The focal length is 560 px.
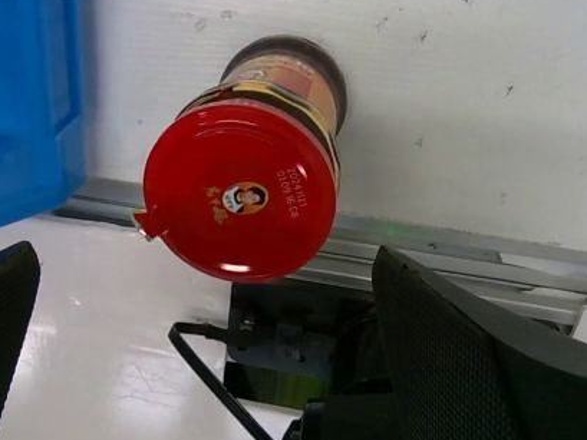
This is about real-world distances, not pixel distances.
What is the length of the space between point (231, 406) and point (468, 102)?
20.7cm

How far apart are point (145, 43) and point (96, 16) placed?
3.1 centimetres

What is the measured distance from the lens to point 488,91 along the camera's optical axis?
294mm

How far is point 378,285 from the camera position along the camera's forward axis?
0.147 metres

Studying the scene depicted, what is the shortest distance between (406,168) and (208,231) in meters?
0.160

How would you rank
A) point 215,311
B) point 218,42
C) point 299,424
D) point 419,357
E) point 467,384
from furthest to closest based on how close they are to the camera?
1. point 215,311
2. point 218,42
3. point 299,424
4. point 419,357
5. point 467,384

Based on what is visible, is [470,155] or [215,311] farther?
[215,311]

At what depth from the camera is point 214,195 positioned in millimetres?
185

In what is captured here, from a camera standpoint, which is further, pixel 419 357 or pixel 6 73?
pixel 6 73

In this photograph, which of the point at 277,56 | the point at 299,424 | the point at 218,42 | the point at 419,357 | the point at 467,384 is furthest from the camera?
the point at 218,42

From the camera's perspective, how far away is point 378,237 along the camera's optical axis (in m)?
0.342

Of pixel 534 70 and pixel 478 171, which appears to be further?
pixel 478 171

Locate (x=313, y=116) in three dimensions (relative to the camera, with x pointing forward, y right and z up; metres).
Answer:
(0.197, 0.007, 0.036)

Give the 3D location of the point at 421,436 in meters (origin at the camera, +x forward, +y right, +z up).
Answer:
(0.118, 0.025, -0.043)

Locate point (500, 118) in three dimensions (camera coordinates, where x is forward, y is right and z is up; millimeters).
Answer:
(300, 105, 53)

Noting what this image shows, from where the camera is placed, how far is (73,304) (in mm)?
389

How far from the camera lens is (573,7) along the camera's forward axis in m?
0.272

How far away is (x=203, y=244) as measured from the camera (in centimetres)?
19.4

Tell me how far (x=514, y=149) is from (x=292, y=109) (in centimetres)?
16.5

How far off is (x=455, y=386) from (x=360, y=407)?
0.171m

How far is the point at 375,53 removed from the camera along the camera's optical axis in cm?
29.1

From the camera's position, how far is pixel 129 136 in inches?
12.88

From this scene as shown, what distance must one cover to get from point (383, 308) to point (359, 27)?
0.611 feet
